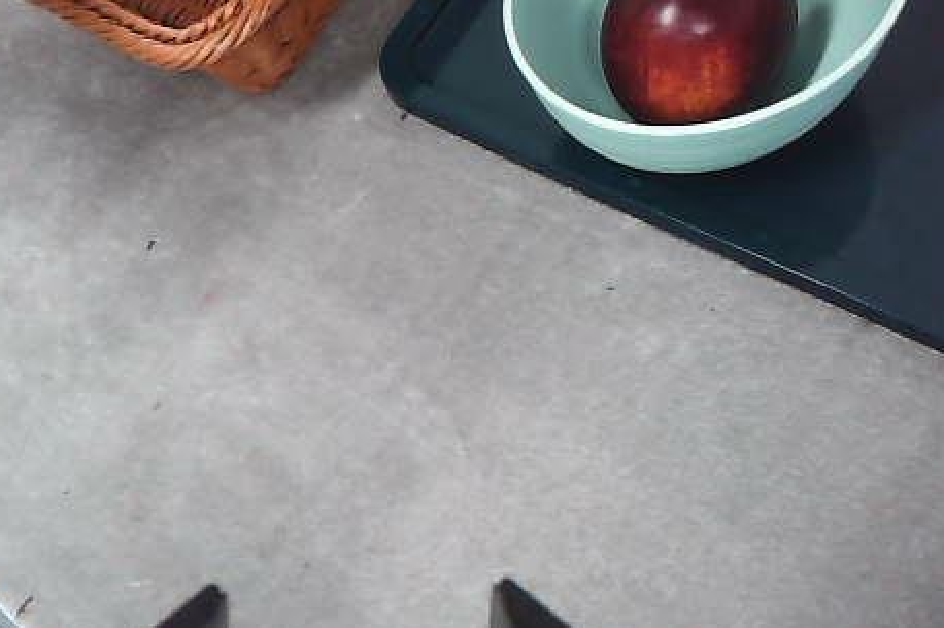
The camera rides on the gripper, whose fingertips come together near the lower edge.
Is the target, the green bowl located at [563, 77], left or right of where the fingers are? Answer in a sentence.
With the gripper as reference, the green bowl located at [563, 77] sits to the right.

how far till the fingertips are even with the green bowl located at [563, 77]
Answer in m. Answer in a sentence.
The approach depth from the fingertips to the green bowl located at [563, 77] is about 0.233 m.

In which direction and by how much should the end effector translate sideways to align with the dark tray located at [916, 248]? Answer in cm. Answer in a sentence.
For the fingers to line up with the dark tray located at [916, 248], the hand should shift 17.4 cm right.

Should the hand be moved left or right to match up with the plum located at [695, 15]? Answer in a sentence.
From the hand's current position, the plum located at [695, 15] is to the right.

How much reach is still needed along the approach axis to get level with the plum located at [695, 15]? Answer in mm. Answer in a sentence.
Measured along the approach axis, the fingertips are short of the plum located at [695, 15] by 202 mm.

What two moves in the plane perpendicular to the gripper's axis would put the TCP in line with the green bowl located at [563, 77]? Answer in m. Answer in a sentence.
Aligning the claw with the green bowl located at [563, 77] in the end effector's frame takes 0.071 m right and 0.057 m up.

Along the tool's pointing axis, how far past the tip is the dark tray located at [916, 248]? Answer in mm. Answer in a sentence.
Along where the gripper points, the separation between its tips and the dark tray located at [916, 248] is 182 mm.

